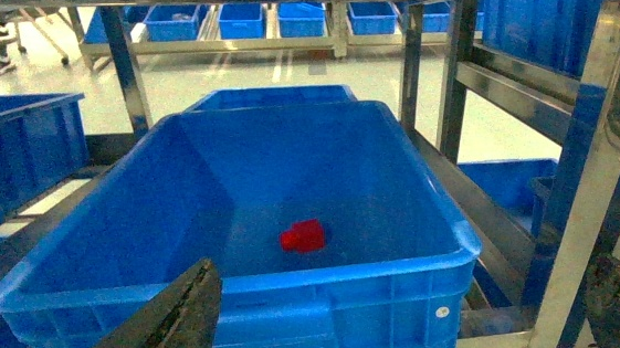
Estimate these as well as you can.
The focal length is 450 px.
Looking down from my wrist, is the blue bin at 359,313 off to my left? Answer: yes
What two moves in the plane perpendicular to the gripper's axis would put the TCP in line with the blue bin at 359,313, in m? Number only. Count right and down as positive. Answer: -0.011, 0.156
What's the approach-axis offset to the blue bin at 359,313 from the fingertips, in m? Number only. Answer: 0.140
